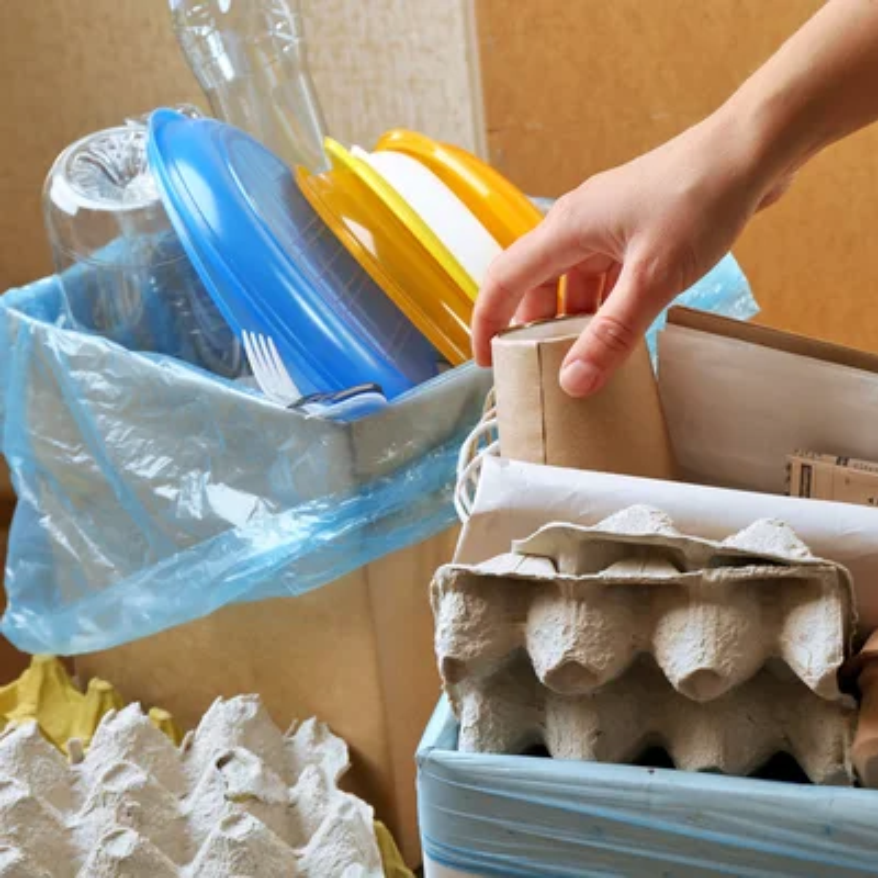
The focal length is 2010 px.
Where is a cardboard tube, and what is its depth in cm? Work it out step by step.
Position in the image: (578, 422)
Edge pixels: (494, 361), (674, 464)
Size in the image = √((674 − 494)² + (464 − 361)²) = 207 px
Physical size ≈ 8.4 cm
Distance from the camera = focal length × physical size ÷ size in the image = 2010 × 8.4 ÷ 207 = 81.6 cm
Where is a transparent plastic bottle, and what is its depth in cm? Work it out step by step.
Position in the image: (128, 255)
Edge pixels: (69, 148), (218, 374)
Size in the image = √((218 − 69)² + (374 − 148)²) = 271 px
Physical size ≈ 15.2 cm
Distance from the camera = focal length × physical size ÷ size in the image = 2010 × 15.2 ÷ 271 = 112.7 cm
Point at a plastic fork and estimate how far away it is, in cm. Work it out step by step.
Position in the image: (295, 396)
Edge pixels: (242, 345), (367, 413)
Size in the image = √((367 − 242)² + (413 − 345)²) = 142 px
Physical size ≈ 7.3 cm
Distance from the camera = focal length × physical size ÷ size in the image = 2010 × 7.3 ÷ 142 = 103.3 cm
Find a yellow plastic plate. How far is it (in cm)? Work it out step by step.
Position in the image: (391, 251)
Edge pixels: (325, 141), (470, 356)
Size in the image = √((470 − 325)² + (356 − 141)²) = 259 px
Physical size ≈ 13.8 cm
Distance from the camera = focal length × physical size ÷ size in the image = 2010 × 13.8 ÷ 259 = 107.1 cm
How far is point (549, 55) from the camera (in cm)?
148.6
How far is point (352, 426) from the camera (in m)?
1.011
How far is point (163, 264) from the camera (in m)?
1.118
